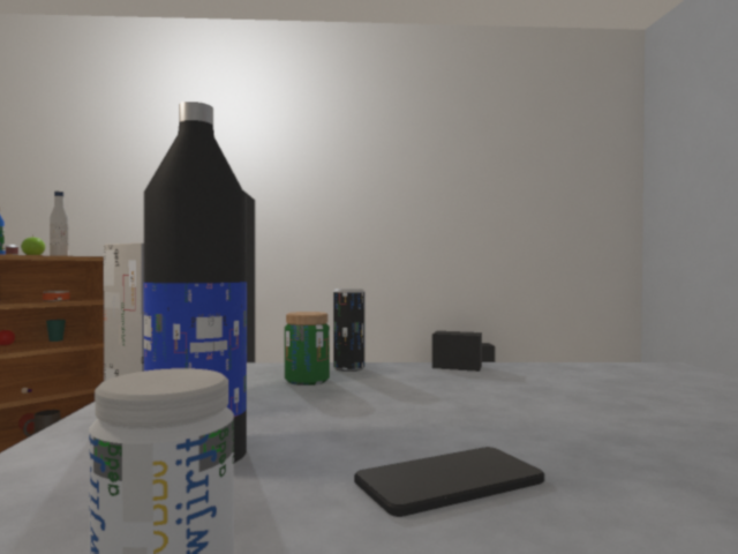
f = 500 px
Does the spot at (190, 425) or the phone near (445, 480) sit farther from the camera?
The phone near (445, 480).
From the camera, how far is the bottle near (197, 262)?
401 millimeters.
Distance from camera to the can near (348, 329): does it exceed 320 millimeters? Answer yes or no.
Yes.
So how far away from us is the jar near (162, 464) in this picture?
214 millimeters.
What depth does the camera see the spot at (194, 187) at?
399 millimeters.
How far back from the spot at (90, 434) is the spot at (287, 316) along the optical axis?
499 millimeters.
